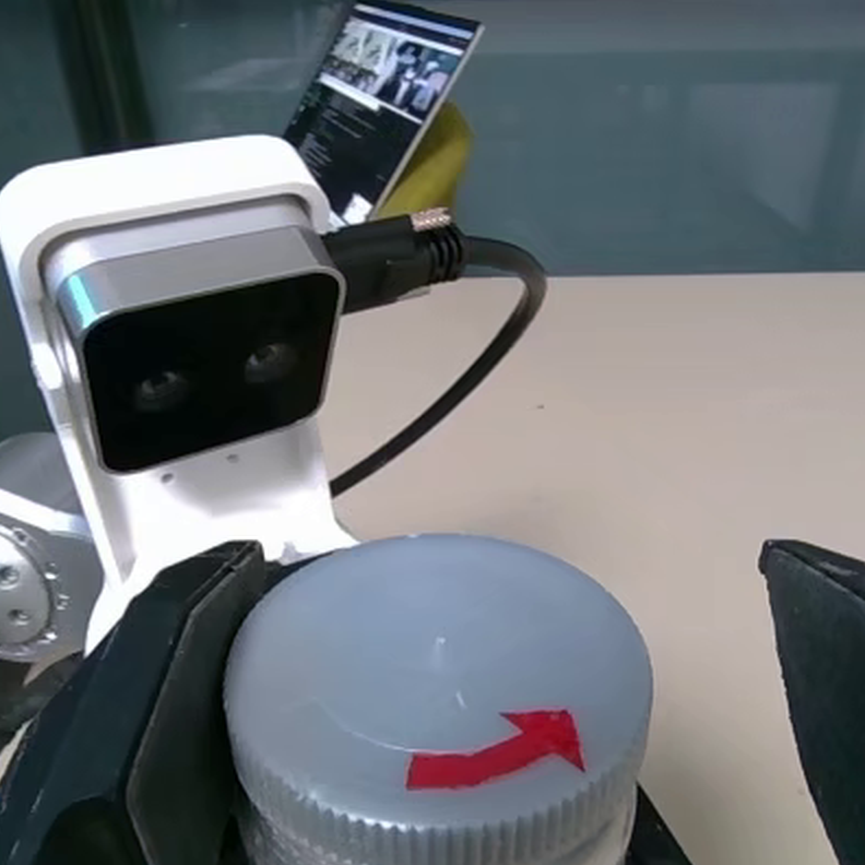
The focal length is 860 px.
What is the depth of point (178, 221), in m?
0.148
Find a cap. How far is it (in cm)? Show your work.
Pixel: (440, 630)
Opposite edges: (224, 701), (646, 743)
Apparent size = sqrt((646 - 224)**2 + (743 - 701)**2) = 424 px
Actual size ~ 4.9 cm
Distance = focal length * actual size / apparent size = 860 * 4.9 / 424 = 9.9 cm
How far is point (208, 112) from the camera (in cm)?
107.0
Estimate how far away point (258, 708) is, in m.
0.097
